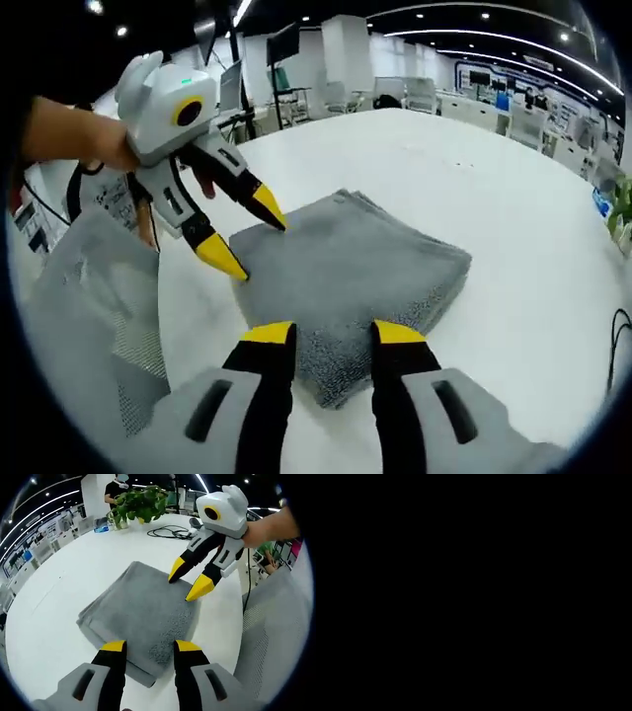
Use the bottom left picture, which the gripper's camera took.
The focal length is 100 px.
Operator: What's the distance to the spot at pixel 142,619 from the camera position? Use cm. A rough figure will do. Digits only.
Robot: 15
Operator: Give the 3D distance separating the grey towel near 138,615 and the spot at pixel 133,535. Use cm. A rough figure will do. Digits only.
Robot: 50
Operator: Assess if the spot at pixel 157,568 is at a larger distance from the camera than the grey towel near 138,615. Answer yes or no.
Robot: Yes.
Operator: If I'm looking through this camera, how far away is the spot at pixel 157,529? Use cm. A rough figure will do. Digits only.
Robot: 55
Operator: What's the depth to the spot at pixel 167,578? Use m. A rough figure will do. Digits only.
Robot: 0.20
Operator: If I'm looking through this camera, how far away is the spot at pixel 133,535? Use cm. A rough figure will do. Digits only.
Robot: 50
